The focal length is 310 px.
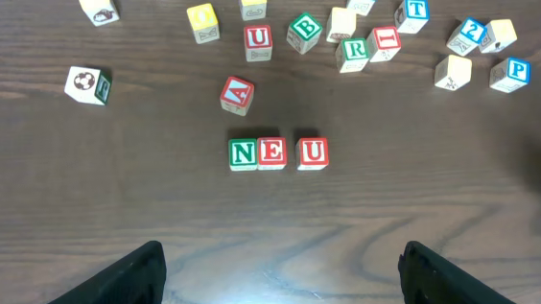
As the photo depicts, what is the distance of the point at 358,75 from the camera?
1.287ft

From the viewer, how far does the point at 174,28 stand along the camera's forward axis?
0.387 metres

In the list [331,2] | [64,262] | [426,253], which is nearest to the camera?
[426,253]

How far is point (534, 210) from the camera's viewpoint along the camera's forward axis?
1.215ft

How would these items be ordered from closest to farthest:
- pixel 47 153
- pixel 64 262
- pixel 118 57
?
pixel 64 262
pixel 47 153
pixel 118 57

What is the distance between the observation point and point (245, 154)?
0.328m

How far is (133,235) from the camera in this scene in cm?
33.1

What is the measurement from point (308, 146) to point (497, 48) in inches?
11.95

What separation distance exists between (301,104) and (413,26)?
0.183 m

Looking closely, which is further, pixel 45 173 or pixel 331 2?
pixel 331 2

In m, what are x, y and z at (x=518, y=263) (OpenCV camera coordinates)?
(0.292, 0.131, 0.354)

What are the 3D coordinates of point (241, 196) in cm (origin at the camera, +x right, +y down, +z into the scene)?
(-3.2, 4.9, 34.8)

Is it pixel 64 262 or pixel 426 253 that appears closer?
pixel 426 253

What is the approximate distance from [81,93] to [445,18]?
1.538 ft

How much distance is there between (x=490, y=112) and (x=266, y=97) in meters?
0.295

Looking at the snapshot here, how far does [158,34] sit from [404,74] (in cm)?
31.4

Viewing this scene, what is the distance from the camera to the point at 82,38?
37.5 cm

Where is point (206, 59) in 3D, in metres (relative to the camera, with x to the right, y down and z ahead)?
(-0.077, -0.112, 0.381)

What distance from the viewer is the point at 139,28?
0.383 m

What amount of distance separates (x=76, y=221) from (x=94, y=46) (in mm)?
203

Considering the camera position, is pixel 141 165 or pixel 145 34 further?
pixel 145 34

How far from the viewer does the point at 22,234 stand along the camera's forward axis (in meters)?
0.323

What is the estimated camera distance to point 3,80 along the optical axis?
14.01 inches
